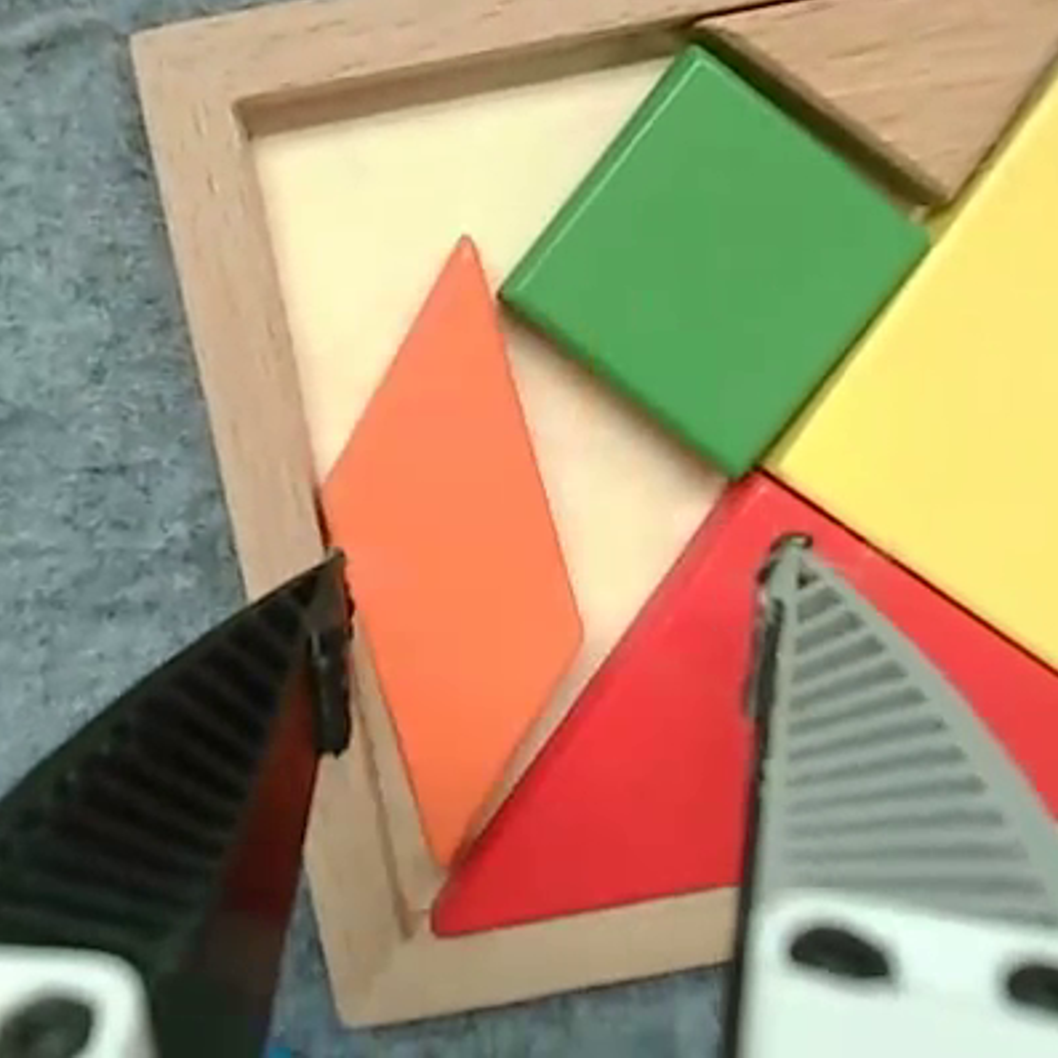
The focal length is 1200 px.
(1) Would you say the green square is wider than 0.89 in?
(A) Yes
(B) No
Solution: (A) Yes
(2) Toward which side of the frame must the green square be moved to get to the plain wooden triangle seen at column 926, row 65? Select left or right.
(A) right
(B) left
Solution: (A) right
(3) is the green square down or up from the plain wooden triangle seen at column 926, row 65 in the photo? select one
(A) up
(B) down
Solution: (B) down
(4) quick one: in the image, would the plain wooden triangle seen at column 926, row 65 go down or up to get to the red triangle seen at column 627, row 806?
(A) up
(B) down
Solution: (B) down
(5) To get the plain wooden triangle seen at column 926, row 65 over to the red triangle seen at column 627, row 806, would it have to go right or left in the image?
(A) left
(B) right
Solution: (A) left
